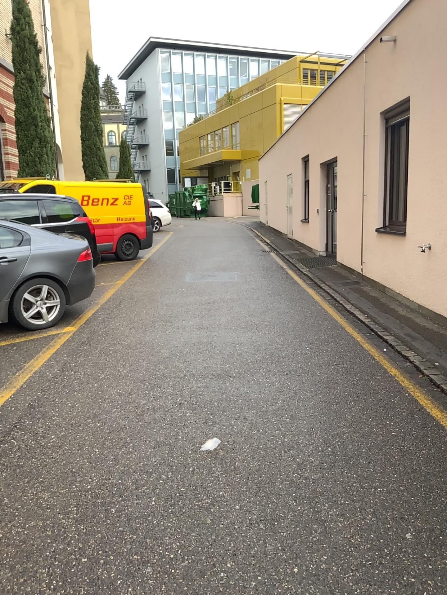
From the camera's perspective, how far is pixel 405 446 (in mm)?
3111

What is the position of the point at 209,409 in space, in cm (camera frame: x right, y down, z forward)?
(-10, 87, 364)

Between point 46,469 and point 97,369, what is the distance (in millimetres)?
1574

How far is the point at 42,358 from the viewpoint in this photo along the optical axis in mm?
4680

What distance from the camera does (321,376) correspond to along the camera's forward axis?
4281 mm

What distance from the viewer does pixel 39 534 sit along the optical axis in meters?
2.33

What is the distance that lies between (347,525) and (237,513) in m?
0.53

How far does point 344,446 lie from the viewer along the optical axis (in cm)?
312

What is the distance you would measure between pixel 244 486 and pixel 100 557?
842mm

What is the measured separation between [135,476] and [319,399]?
5.29 ft

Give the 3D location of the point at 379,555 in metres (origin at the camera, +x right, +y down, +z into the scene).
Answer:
(0.69, 1.16, 2.18)

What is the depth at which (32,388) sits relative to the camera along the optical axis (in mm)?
4062

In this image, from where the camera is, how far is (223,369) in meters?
4.40

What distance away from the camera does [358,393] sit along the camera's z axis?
3.94m

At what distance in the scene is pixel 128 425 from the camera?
339 cm

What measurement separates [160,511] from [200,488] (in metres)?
0.27

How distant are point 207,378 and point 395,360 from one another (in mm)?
1837

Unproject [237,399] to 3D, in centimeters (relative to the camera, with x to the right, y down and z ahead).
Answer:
(11, 83, 380)
